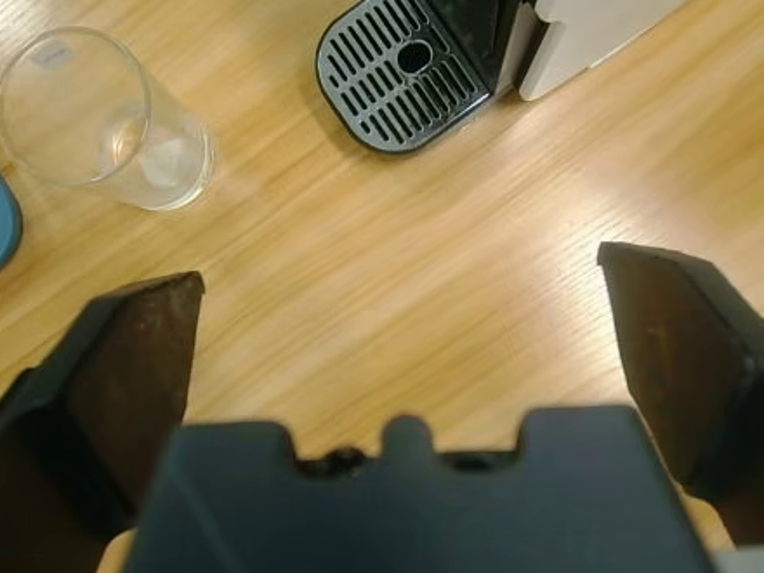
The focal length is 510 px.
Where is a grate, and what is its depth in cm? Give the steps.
Position in the image: (396, 77)
Opposite edges: (349, 10), (438, 136)
Apparent size = √((438 − 349)² + (136 − 10)²) = 154 px
Physical size ≈ 8.5 cm
Depth = focal length × physical size ÷ apparent size = 510 × 8.5 ÷ 154 = 28.1 cm
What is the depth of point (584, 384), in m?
0.309
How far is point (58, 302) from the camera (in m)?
0.316
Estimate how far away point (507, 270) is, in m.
0.309
